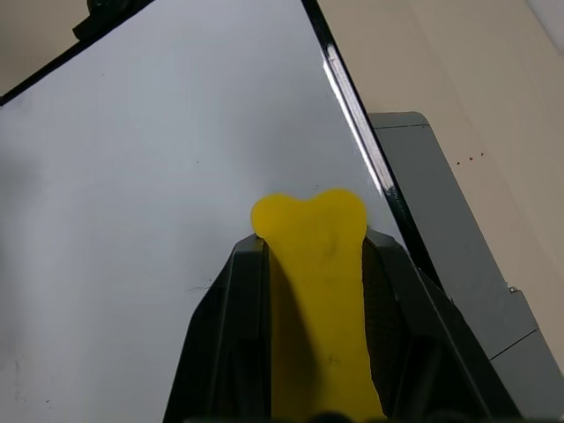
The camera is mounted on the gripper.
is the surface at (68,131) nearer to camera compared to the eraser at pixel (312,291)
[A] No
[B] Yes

A

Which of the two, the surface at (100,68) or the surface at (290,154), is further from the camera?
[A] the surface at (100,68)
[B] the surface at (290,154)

A

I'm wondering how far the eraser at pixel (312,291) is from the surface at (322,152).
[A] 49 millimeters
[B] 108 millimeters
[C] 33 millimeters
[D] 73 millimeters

A

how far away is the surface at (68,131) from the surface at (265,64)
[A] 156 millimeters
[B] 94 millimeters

B

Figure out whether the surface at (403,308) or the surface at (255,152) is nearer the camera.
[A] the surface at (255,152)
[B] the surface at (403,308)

B

